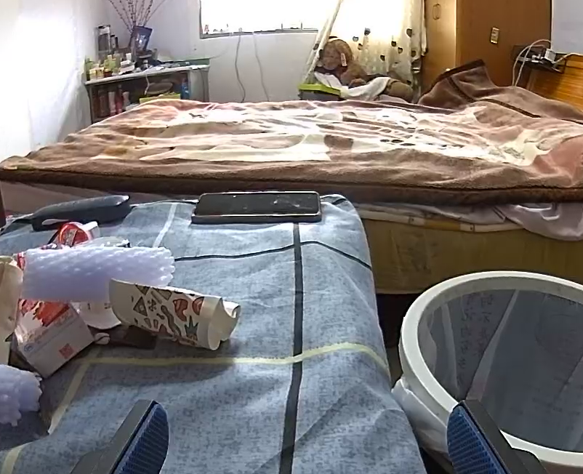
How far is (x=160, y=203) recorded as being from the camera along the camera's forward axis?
23.07 inches

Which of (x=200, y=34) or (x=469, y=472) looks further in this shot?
(x=200, y=34)

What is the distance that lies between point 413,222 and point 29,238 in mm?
694

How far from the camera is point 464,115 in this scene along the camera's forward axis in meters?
1.835

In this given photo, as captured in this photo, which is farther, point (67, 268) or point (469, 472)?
point (67, 268)

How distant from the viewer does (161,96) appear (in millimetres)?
2624

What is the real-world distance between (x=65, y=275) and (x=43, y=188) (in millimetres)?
703

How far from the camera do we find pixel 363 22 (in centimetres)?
273.0

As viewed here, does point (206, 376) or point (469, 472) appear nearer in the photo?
point (469, 472)

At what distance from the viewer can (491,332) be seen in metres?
0.409

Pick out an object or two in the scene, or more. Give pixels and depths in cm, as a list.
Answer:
- white bin (544, 367): 38.7 cm

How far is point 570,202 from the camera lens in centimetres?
86.3

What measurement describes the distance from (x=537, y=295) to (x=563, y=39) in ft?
7.105

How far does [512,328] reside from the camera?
0.403 m

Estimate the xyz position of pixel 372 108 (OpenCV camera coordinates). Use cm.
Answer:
(36.1, -58.8, 196.2)

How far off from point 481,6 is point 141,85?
2.060m

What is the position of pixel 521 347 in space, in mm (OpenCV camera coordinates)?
(233, 107, 401)

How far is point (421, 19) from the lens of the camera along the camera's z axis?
2.605 m
